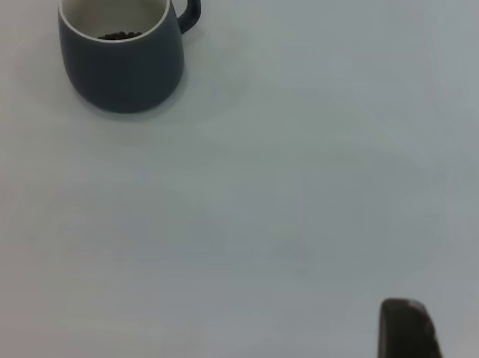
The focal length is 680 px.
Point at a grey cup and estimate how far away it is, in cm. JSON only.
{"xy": [123, 56], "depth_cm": 46.5}
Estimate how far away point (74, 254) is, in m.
0.475
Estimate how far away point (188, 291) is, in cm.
46.5
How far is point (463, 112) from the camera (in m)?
0.552
